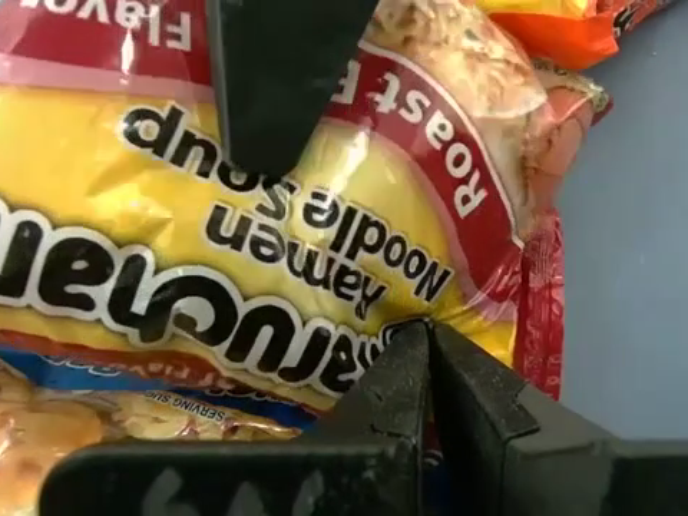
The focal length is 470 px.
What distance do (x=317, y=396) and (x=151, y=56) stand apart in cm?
6.7

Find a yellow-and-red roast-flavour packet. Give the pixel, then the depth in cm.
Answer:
(211, 258), 8.3 cm

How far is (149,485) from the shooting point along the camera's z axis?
0.037 metres

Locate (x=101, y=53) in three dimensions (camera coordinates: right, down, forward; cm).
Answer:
(-4.0, -3.4, 8.0)

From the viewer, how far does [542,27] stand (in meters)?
0.114

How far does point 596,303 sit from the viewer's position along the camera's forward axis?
106 mm

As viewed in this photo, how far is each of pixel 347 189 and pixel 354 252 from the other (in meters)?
0.012

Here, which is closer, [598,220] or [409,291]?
[409,291]

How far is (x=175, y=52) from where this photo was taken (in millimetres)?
82

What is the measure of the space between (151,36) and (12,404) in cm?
7.7

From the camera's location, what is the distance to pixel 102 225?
80 millimetres

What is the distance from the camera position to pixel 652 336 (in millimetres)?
101

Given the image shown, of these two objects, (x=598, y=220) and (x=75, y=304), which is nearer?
(x=75, y=304)

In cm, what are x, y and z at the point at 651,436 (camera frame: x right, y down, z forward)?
(6.4, 3.7, 9.0)

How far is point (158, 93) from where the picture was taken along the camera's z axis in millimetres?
81

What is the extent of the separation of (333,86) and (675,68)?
143 mm

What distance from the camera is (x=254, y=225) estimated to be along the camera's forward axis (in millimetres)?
83
